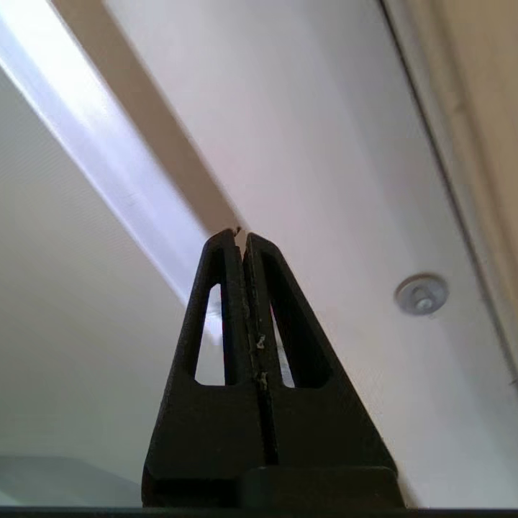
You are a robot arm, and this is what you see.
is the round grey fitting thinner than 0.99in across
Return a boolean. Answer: False
